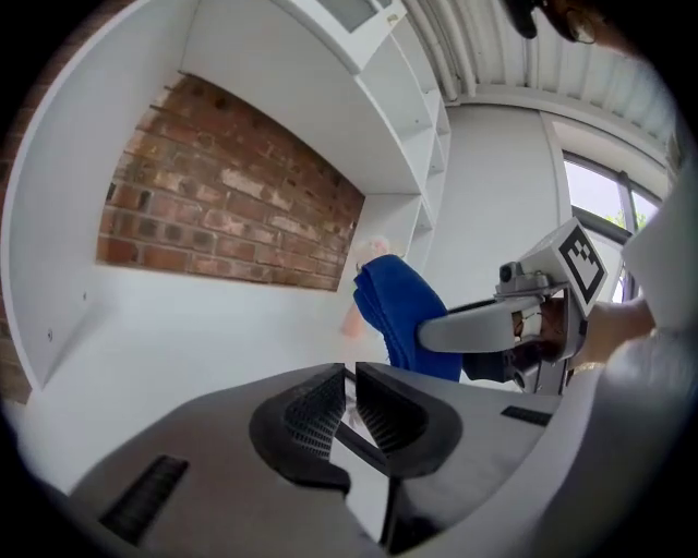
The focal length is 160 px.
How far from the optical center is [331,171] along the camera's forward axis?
0.57 meters

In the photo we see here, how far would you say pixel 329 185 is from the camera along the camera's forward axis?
0.58 metres

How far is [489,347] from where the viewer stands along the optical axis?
0.09m

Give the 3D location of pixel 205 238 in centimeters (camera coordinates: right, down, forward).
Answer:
(-36.0, -10.4, 33.0)

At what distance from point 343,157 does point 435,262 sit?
0.85m

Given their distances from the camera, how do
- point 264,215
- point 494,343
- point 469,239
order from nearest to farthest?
1. point 494,343
2. point 264,215
3. point 469,239

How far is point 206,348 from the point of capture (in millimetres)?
210

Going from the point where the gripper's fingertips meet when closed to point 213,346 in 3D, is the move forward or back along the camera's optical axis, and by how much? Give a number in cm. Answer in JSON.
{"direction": "forward", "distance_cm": 11.3}

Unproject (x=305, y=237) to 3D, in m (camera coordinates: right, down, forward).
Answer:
(-0.156, -0.153, 0.574)

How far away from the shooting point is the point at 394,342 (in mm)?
128

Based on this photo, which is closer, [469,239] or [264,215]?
[264,215]

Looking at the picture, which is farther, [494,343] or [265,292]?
[265,292]

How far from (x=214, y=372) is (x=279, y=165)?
53.4 cm

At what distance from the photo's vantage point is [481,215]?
2.787ft

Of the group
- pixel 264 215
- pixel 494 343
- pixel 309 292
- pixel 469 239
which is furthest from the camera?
pixel 469 239

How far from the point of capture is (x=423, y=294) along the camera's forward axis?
5.30 inches

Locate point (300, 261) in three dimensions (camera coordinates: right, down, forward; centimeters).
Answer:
(-17.7, -6.7, 58.4)

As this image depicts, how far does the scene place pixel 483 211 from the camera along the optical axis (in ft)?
2.76

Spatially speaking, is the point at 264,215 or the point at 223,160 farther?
the point at 264,215

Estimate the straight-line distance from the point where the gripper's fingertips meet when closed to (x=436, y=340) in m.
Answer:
0.06

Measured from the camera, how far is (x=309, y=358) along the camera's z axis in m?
0.30

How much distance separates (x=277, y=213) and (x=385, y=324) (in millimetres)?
482

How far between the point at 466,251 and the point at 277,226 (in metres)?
1.04

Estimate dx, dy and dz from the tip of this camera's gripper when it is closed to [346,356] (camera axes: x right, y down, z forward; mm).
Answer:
(-14, 120, 236)

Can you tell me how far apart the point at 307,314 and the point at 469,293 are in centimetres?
92.8

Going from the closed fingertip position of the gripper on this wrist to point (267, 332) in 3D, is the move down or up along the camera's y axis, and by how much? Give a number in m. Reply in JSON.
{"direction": "down", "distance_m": 0.067}

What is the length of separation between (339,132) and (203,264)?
47.6 centimetres
